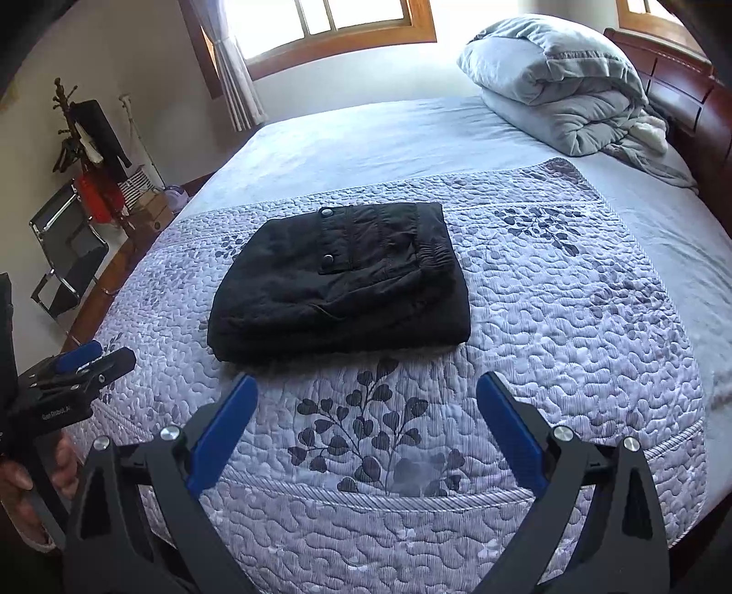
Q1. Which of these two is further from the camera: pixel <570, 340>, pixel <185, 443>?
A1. pixel <570, 340>

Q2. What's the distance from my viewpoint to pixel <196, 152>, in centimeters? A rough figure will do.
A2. 190 centimetres

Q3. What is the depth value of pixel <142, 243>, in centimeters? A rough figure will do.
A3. 184 centimetres

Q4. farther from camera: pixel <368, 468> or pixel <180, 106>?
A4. pixel <180, 106>

